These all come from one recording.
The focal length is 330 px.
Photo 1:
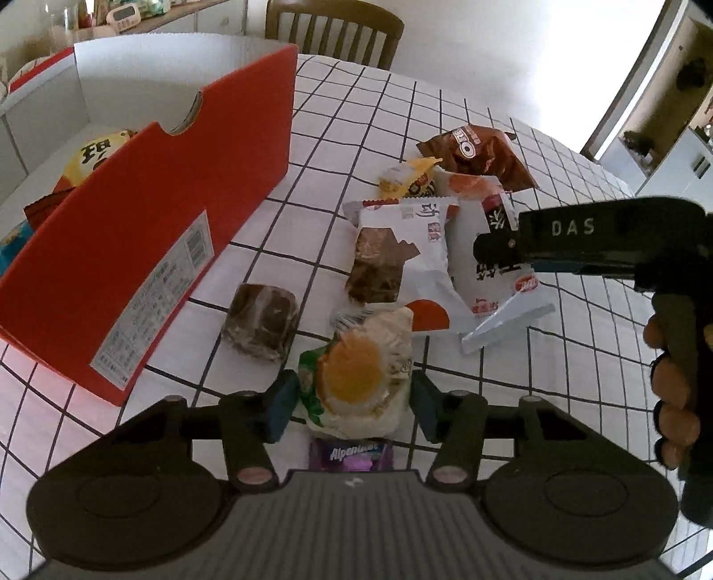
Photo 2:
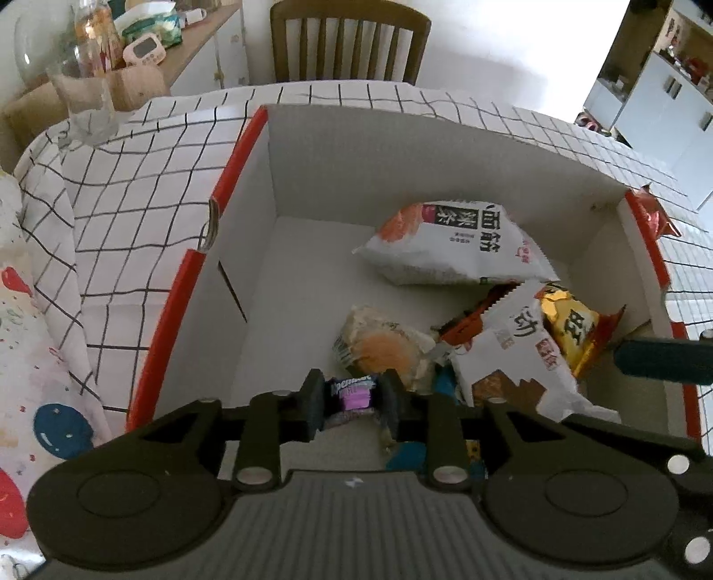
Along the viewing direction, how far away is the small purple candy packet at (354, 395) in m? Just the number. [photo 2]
0.123

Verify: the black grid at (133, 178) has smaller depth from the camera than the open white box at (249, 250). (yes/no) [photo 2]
No.

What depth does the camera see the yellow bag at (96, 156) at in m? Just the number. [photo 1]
0.129

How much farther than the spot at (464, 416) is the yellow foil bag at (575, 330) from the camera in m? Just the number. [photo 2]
0.068

